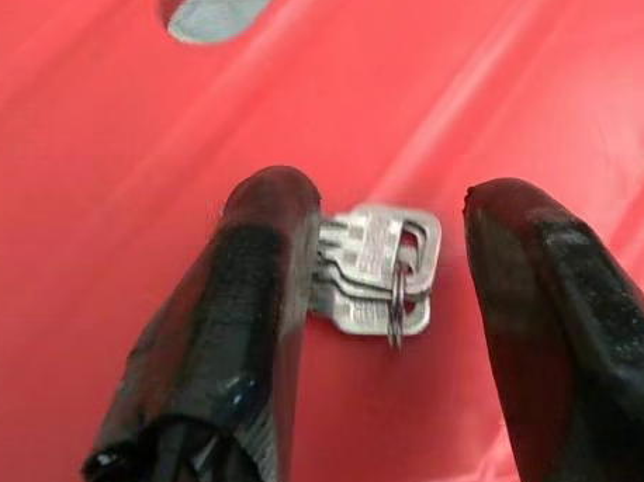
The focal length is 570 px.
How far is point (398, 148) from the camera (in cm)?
12.1
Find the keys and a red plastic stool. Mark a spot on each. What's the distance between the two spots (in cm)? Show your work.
Keys: pixel (380, 267), depth ≈ 10.1 cm
Red plastic stool: pixel (504, 52), depth ≈ 12.9 cm
Offset in the image plane ≈ 5.5 cm
Depth offset = 12.9 − 10.1 = 2.8 cm
Straight-line distance = √(offset in the image plane² + depth offset²) = √(5.5² + 2.8²) = 6.2 cm
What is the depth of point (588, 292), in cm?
6.2
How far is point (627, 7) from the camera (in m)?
0.134
